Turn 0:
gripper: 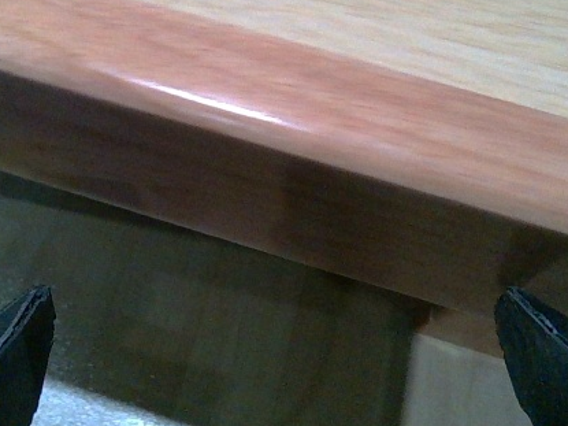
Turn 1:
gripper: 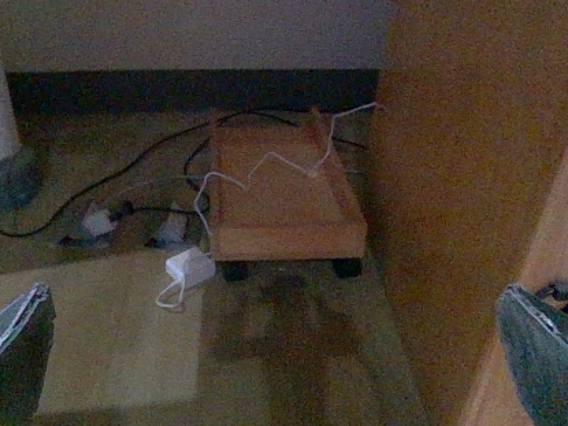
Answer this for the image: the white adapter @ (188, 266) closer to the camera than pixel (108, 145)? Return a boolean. true
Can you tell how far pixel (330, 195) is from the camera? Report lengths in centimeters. 102.5 cm
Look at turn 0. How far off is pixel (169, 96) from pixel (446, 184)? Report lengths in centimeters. 4.5 cm
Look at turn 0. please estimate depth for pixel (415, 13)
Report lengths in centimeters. 12.0 cm
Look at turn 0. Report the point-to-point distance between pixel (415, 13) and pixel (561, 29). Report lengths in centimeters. 3.3 cm
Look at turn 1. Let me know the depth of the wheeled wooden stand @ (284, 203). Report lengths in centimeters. 99.8 cm
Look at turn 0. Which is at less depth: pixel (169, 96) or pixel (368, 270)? pixel (169, 96)
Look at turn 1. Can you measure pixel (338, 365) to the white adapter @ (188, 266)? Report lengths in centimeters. 28.3 cm
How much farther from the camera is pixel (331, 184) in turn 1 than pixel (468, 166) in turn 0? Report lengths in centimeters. 94.9 cm
